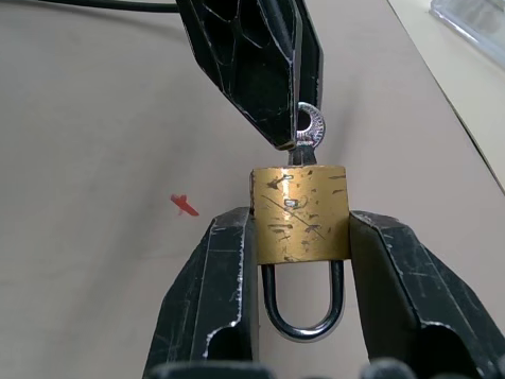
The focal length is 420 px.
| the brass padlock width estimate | 22 mm |
